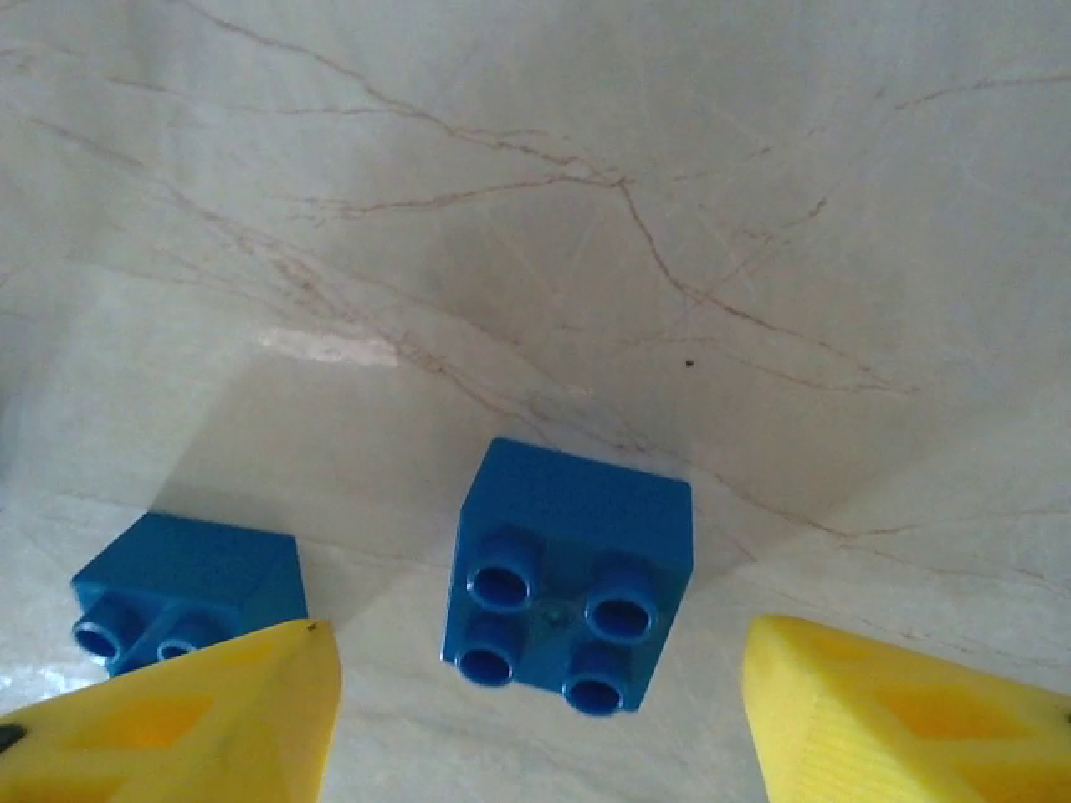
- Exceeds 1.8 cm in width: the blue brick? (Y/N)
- Y
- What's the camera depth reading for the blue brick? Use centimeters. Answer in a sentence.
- I'd say 9 cm.
